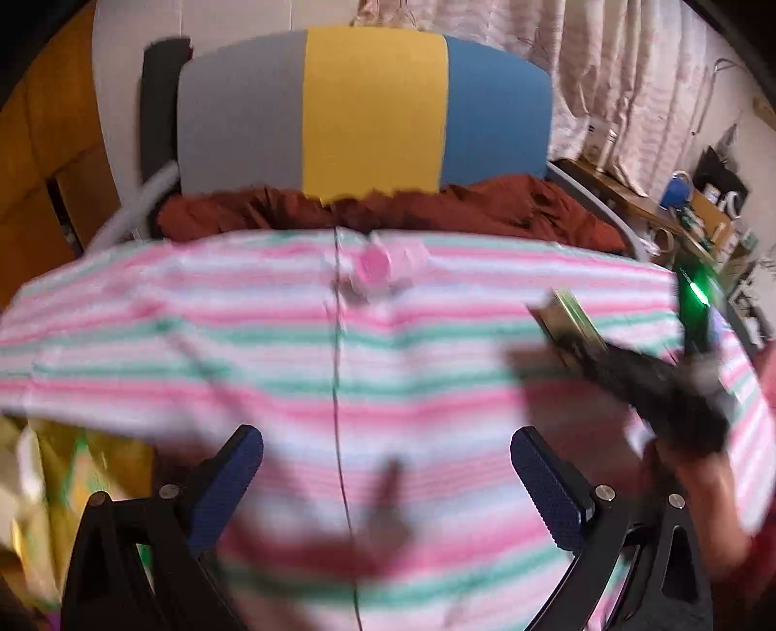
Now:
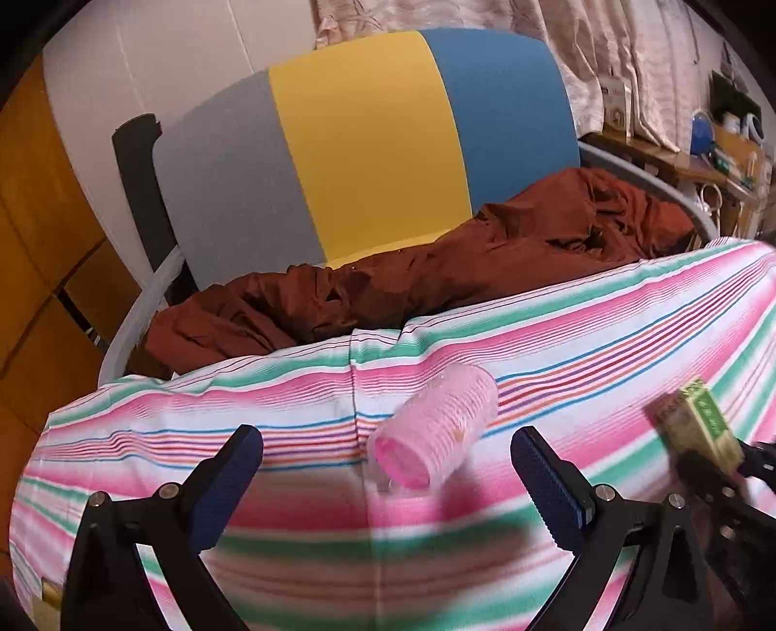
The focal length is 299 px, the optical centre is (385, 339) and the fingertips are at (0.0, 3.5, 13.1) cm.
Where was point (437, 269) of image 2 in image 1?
[405, 205]
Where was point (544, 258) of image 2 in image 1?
[483, 221]
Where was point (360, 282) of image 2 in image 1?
[349, 201]
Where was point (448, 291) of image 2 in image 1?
[408, 220]
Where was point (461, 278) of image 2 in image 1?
[421, 215]
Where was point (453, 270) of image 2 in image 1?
[416, 208]
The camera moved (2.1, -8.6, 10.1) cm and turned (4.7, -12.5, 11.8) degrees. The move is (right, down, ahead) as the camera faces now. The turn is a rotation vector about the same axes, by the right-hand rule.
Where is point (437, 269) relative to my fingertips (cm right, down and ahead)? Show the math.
Same point in image 1: (405, 205)
Lens distortion: too large to triangulate
Depth by eye ≈ 22.4 cm
Right of the camera ≈ 4.0 cm
Down from the camera ≈ -5.4 cm
From the fingertips = (right, down, depth) - fingertips = (4.0, -5.4, 22.4) - (0.0, 3.5, 13.1) = (4.0, -8.9, 9.3) cm
Is that point where the fingertips would close? no
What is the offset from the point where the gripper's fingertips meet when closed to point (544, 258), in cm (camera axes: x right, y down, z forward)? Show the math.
Same point in image 1: (483, 221)
Lens distortion: too large to triangulate
Depth by eye ≈ 23.3 cm
Right of the camera ≈ 14.2 cm
Down from the camera ≈ -7.2 cm
From the fingertips = (right, down, depth) - fingertips = (14.2, -7.2, 23.3) - (0.0, 3.5, 13.1) = (14.2, -10.7, 10.2) cm
Is that point where the fingertips would close? no
